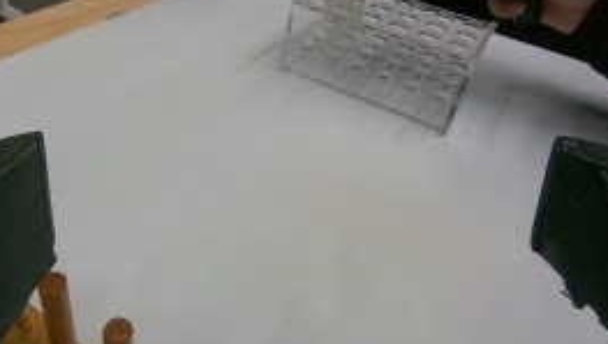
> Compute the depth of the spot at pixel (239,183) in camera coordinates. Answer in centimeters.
33.4 cm
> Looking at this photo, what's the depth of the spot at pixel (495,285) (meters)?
0.311 m
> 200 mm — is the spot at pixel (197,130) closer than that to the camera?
No
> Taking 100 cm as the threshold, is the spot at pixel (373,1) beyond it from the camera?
No
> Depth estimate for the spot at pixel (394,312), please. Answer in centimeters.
28.2 cm
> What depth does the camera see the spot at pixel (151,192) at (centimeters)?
31.4 cm
